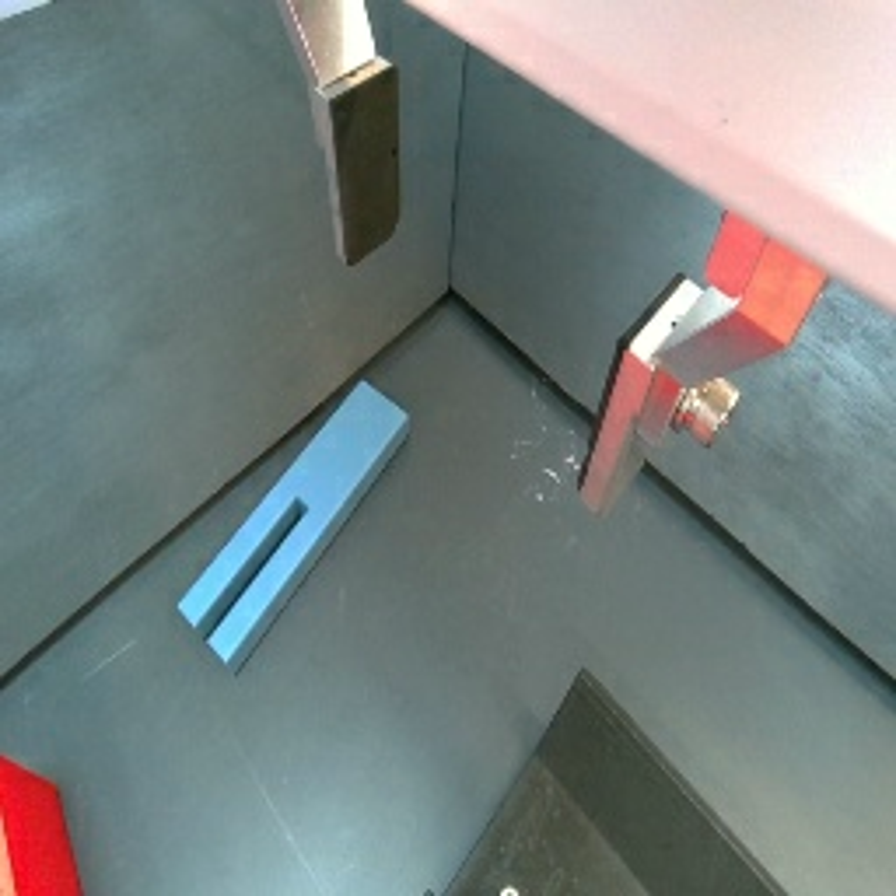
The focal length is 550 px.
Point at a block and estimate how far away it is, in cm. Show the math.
Location: (243, 589)
Endpoints: (262, 498), (324, 544)
Size in the image = sqrt((324 - 262)^2 + (544 - 498)^2) = 77 px
Physical size: about 4.2 cm
Depth = focal length * physical size / size in the image = 550 * 4.2 / 77 = 30.0 cm
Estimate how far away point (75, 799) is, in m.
0.26
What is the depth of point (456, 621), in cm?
30.0
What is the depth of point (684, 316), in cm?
10.7
